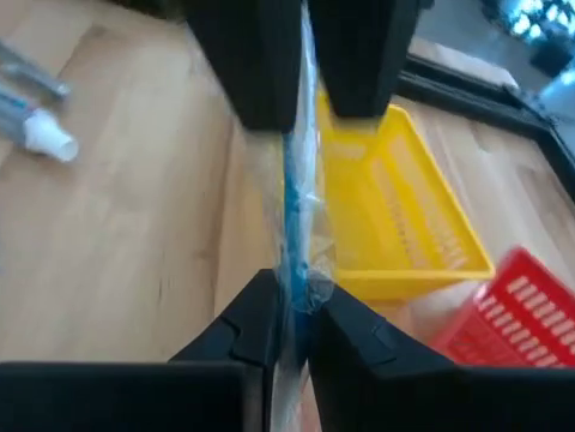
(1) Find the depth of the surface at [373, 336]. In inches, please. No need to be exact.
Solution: roughly 3 inches
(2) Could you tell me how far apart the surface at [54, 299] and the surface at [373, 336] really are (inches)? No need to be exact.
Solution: roughly 7 inches
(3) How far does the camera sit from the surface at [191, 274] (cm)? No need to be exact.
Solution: roughly 22 centimeters
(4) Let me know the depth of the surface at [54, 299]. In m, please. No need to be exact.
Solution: roughly 0.19 meters
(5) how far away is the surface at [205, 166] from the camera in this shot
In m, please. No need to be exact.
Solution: roughly 0.28 meters
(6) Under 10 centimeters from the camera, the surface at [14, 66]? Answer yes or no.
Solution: no
